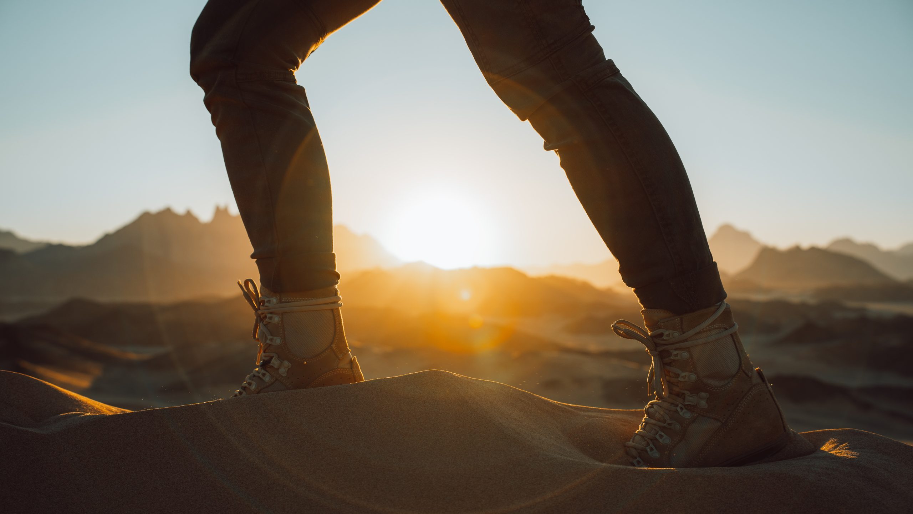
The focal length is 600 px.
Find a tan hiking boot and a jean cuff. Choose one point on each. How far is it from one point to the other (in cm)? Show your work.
Tan hiking boot: pixel (701, 395), depth ~ 104.0 cm
Jean cuff: pixel (684, 292), depth ~ 99.6 cm
Gap in the image plane ~ 18.8 cm
Depth gap = 104.0 - 99.6 = 4.4 cm
Straight-line distance = sqrt(gap in the image plane**2 + depth gap**2) = sqrt(18.8**2 + 4.4**2) = 19.3 cm
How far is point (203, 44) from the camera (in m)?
1.17
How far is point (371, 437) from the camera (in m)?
0.96
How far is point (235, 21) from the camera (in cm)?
115.5
